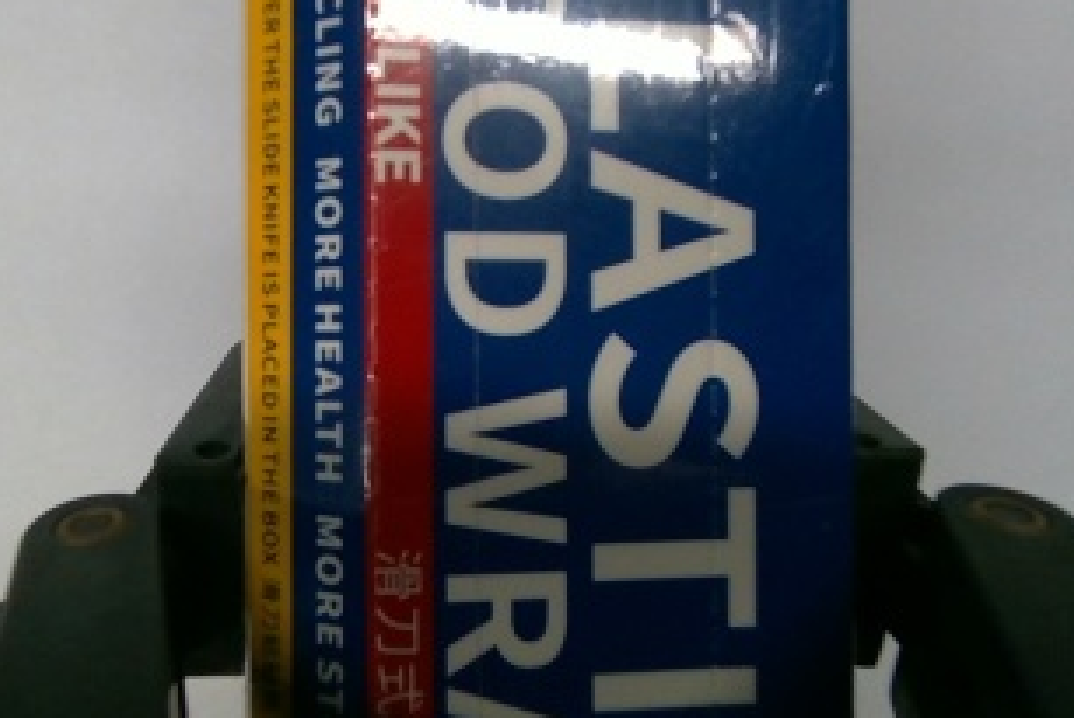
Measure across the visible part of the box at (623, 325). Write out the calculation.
Actual span: about 4.6 cm
Edges: (250, 325), (848, 325)
Span in the image = 848 - 250 = 598 px
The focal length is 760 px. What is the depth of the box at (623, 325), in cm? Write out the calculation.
Distance from the camera = focal length * actual span / span in the image = 760 * 4.6 / 598 = 5.8 cm
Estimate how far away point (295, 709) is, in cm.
5.9
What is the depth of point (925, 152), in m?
0.149
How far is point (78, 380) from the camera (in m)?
0.154
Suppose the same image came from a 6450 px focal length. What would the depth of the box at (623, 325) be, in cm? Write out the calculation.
Distance from the camera = focal length * actual span / span in the image = 6450 * 4.6 / 598 = 49.6 cm
